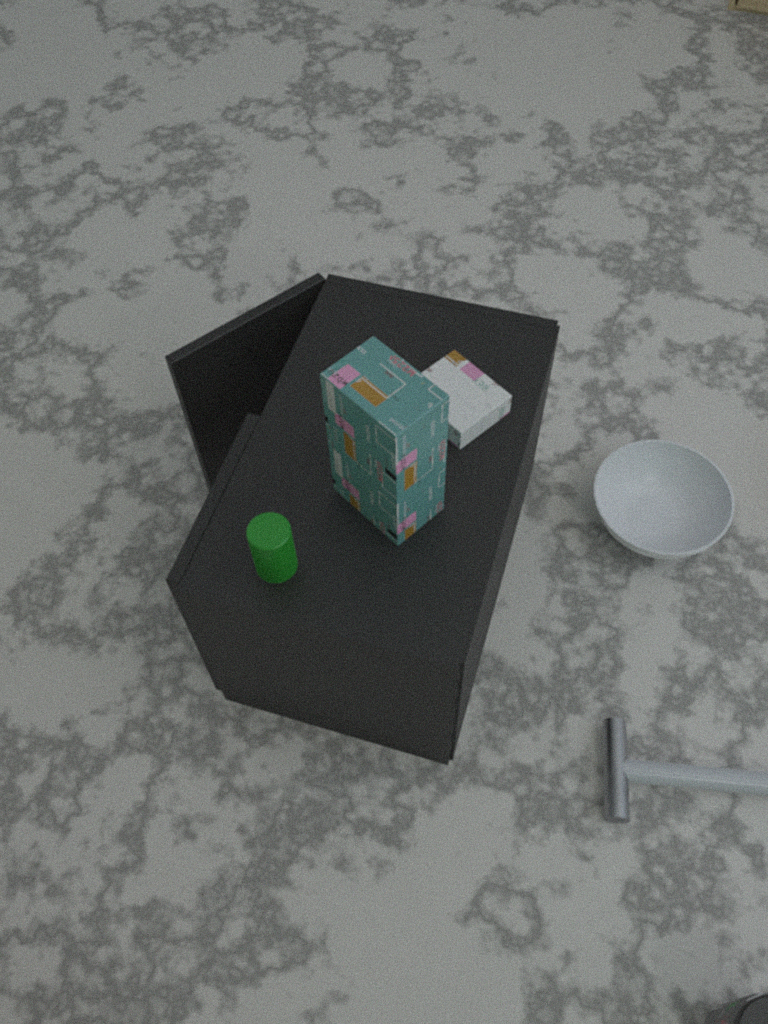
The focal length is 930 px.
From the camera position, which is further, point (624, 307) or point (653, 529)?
point (624, 307)

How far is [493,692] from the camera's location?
109.1cm

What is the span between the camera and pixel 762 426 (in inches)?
50.81

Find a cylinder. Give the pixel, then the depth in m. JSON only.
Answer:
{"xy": [272, 547], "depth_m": 0.812}

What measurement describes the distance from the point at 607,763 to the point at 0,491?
85.7 centimetres

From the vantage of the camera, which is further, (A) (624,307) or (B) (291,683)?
(A) (624,307)

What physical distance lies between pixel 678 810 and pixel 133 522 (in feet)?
2.472

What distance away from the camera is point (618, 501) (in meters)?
1.220

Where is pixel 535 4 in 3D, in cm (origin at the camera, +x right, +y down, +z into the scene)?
(30.4, -102.0, 187.1)

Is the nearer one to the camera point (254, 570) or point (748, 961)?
point (254, 570)

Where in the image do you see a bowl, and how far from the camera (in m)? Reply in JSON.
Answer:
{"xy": [663, 499], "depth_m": 1.225}

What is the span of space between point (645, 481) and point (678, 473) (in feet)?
0.141

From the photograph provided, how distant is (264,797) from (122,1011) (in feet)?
0.802

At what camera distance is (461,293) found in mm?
1442

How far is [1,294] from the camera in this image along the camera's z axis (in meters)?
1.463

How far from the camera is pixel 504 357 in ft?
3.305

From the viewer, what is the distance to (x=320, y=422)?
3.167 feet

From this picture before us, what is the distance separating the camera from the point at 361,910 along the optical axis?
3.171 ft

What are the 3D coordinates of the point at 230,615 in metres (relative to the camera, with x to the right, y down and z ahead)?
(-0.144, 0.097, 0.872)
